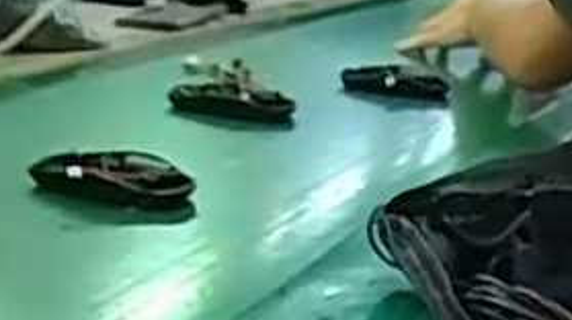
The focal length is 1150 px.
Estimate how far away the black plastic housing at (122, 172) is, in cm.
68.4
